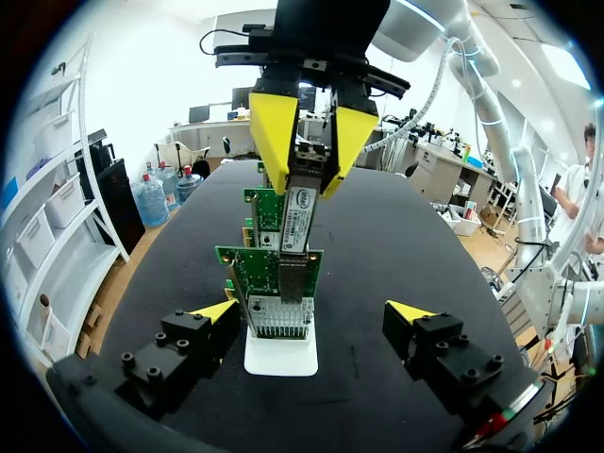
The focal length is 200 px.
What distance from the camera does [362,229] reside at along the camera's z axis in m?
0.398

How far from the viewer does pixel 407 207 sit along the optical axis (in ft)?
1.641

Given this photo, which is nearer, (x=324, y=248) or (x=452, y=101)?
(x=324, y=248)

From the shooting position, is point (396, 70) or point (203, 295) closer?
point (203, 295)

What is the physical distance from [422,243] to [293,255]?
14.35 inches

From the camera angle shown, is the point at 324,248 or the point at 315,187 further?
the point at 324,248

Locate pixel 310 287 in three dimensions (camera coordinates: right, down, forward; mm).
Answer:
(-1, 40, 136)

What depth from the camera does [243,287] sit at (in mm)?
129

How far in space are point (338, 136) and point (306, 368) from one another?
218mm

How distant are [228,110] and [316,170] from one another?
320.3 centimetres

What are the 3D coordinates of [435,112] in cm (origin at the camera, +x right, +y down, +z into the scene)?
(194.0, -184.7, 224.7)

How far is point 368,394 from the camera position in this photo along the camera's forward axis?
0.157m

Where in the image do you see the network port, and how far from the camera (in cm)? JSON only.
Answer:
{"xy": [292, 276], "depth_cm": 11.3}

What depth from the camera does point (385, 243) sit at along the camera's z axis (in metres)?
0.367

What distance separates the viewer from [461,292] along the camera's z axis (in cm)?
27.6

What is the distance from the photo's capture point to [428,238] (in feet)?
1.300

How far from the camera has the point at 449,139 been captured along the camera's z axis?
217.2cm

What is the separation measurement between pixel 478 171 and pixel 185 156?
3123 mm
